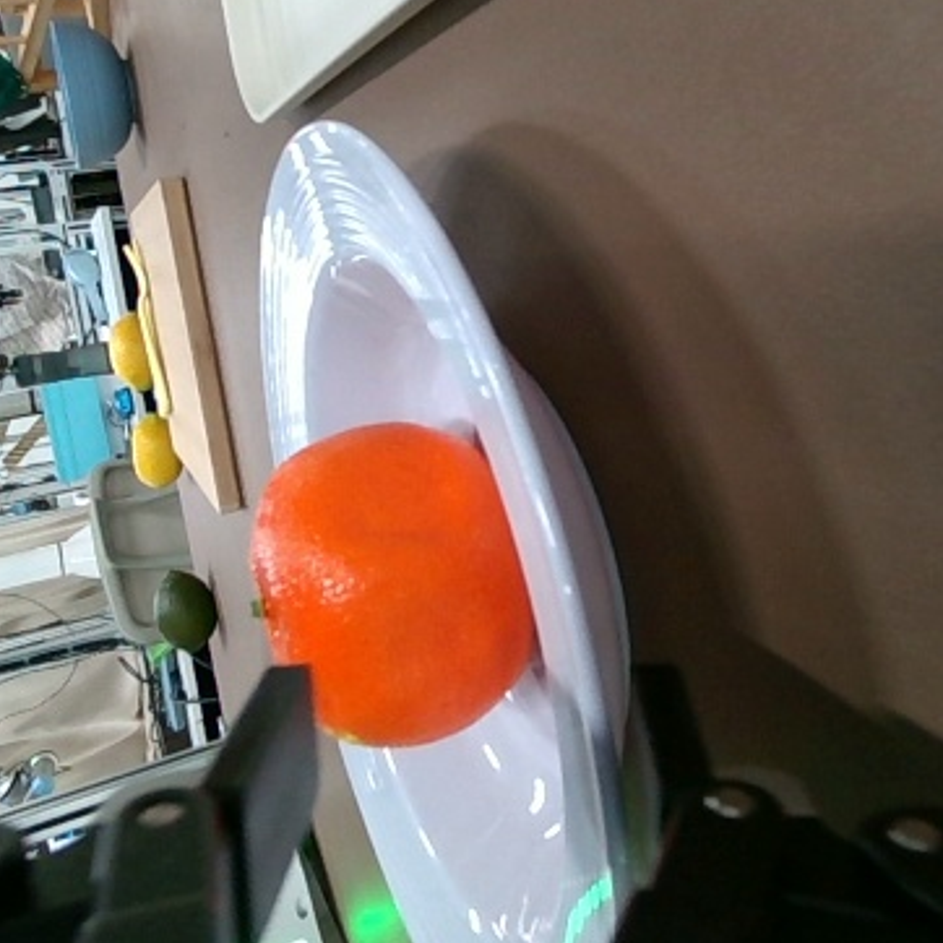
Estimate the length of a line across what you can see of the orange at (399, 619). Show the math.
True span ~ 6.7 cm
Edge pixels: (352, 430), (429, 740)
Span in pixels = sqrt((429 - 352)**2 + (740 - 430)**2) = 319 px
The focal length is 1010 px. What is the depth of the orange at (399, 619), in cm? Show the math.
Distance from the camera = focal length * true span / span in pixels = 1010 * 6.7 / 319 = 21.2 cm
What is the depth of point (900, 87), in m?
0.116
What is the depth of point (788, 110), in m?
0.135
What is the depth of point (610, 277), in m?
0.184
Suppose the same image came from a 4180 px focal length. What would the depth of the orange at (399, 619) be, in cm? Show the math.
Distance from the camera = focal length * true span / span in pixels = 4180 * 6.7 / 319 = 87.8 cm
